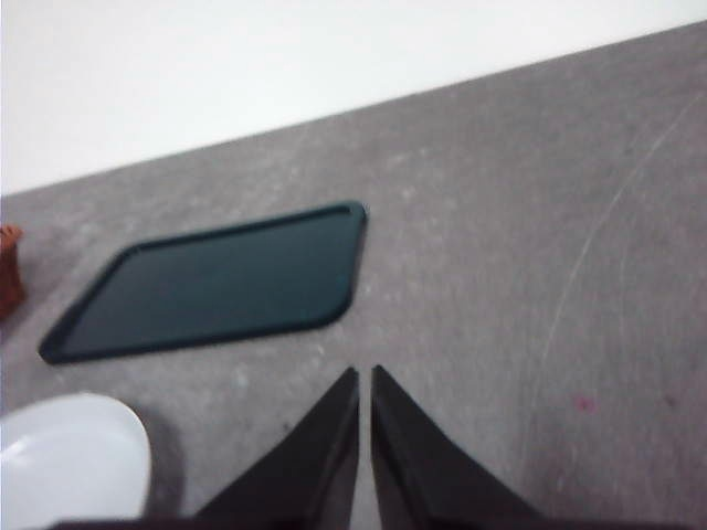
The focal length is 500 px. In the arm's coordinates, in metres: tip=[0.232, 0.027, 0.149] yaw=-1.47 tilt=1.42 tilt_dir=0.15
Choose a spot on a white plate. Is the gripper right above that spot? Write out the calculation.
White plate: pixel (74, 457)
Going straight down, the gripper lands: below the image
Error right in the image ≈ -0.217 m
Error up in the image ≈ 0.110 m
Image right, in the arm's axes = (cos(yaw), sin(yaw)) = (cos(-1.47), sin(-1.47)) = (0.101, -0.995)
Image up, in the arm's axes = (-sin(yaw), cos(yaw)) = (0.995, 0.101)
Move = error right × image right + error up × image up = -0.217 × (0.101, -0.995) + 0.110 × (0.995, 0.101) = (0.088, 0.227) m
New position = tip + move = (0.232, 0.027) + (0.088, 0.227) = (0.320, 0.254) m
Distance to move = √(0.088² + 0.227²) = 0.243 m
Lined up (within 0.02 m)? 0.243 ≥ 0.02, so no
